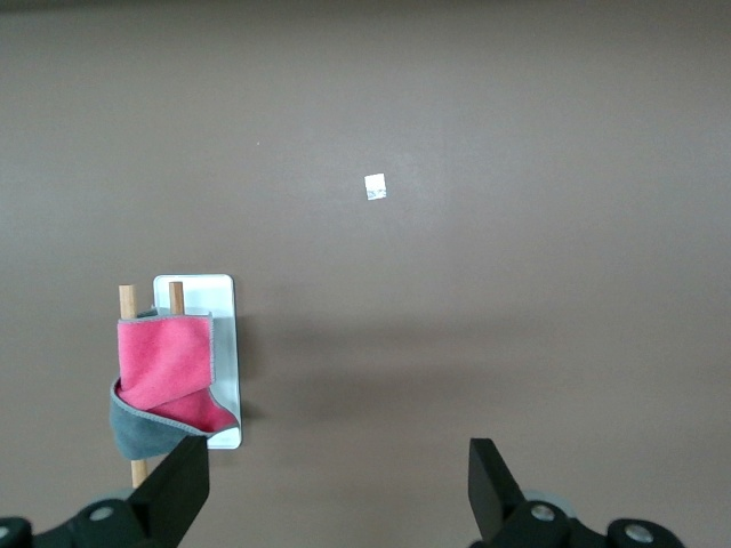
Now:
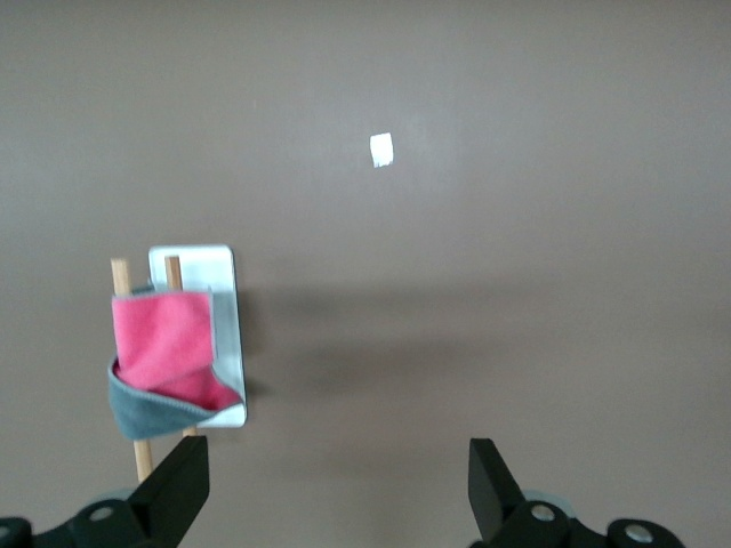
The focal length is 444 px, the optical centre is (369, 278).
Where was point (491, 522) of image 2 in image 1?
on the gripper
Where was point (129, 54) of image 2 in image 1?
[145, 96]
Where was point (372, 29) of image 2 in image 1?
[368, 77]
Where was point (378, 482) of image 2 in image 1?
[368, 507]
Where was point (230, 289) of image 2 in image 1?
[229, 315]
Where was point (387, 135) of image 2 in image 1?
[381, 174]
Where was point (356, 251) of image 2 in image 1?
[351, 281]
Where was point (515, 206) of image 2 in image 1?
[501, 240]
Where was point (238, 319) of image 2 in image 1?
[236, 344]
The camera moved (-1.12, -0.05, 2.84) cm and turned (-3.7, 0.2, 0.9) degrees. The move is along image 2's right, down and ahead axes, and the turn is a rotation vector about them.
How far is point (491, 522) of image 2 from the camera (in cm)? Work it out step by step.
Match in image 1: it moves with the camera, so can't triangulate
Estimated depth ~ 12.1 cm
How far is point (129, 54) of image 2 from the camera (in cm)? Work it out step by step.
Match in image 1: (145, 96)
Lens distortion: small
Without the rotation = (145, 96) rotated by (3.7, -0.2, -0.9) degrees = (133, 65)
Shift in y = 65 - 54 = 11 px
Pixels from centre = 65 - 278 = -213 px
Depth = (focal length * move down - pixels from centre * move ahead) / shift = (444 * (-0.05) - (-213) * 2.84) / 11 = (-22.2 - (-604.92)) / 11 = 582.72 / 11 = 53.0 cm
